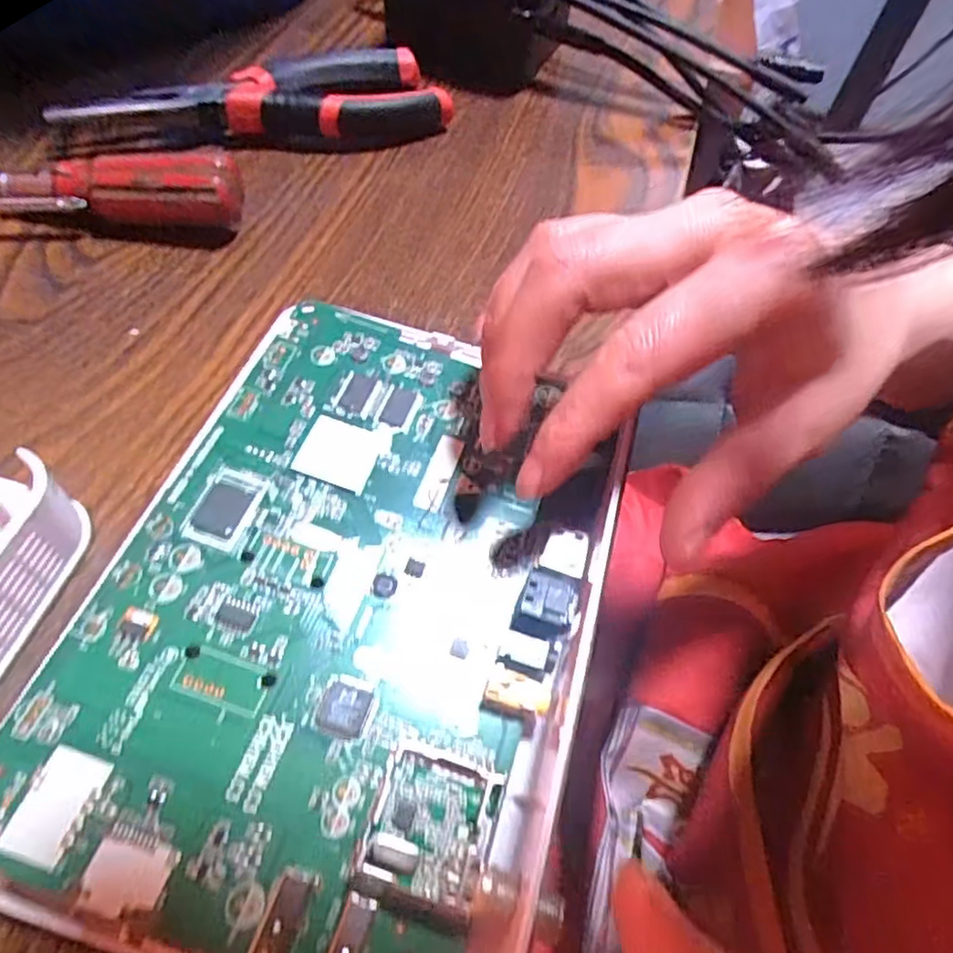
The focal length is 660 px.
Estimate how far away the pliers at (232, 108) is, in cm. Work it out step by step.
Edges: (43, 110), (452, 108)
Physical size across the view ≈ 17.5 cm
Size in pixels = sqrt((452 - 43)^2 + (110 - 108)^2) = 409 px
Depth = focal length * physical size / size in pixels = 660 * 17.5 / 409 = 28.2 cm
